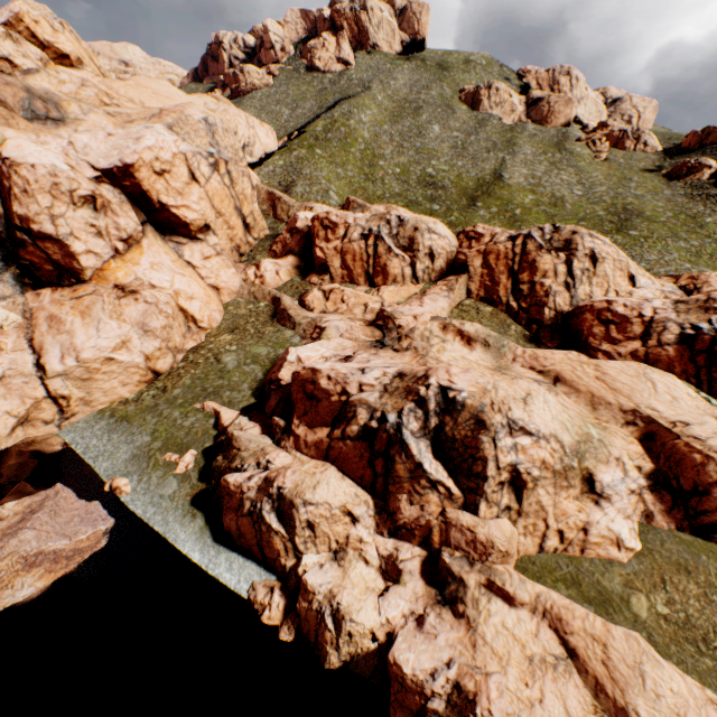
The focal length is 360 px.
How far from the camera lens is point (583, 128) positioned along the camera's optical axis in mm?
76188

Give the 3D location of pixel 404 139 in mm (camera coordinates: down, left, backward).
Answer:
(-43797, -9297, -71688)

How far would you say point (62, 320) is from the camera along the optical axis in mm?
29266

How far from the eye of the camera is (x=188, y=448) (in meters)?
24.7

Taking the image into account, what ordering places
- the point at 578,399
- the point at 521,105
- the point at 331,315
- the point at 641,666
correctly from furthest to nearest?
the point at 521,105 → the point at 331,315 → the point at 578,399 → the point at 641,666

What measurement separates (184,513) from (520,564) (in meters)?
19.1

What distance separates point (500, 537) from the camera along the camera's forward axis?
57.0 ft

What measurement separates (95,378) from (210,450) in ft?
38.9

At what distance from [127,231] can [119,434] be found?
19096mm

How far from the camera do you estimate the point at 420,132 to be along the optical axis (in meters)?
73.6

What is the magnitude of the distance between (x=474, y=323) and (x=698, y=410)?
52.9 feet

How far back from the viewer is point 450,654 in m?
14.6

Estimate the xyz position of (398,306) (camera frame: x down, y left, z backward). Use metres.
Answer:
(-5.43, -4.14, -37.34)

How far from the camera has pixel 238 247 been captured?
1780 inches

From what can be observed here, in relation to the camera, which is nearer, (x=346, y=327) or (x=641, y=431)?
(x=641, y=431)

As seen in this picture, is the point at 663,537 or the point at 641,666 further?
the point at 663,537

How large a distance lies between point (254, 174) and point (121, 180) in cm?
2788

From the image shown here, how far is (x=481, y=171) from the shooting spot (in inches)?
2506

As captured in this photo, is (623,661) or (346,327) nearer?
(623,661)

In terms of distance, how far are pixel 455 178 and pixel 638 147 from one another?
39343mm

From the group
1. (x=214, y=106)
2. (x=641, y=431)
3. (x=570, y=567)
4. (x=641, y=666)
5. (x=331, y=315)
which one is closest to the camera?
(x=641, y=666)

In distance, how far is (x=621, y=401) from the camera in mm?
24297

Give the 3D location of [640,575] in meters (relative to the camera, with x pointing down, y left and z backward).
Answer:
(10.93, -14.21, -18.08)
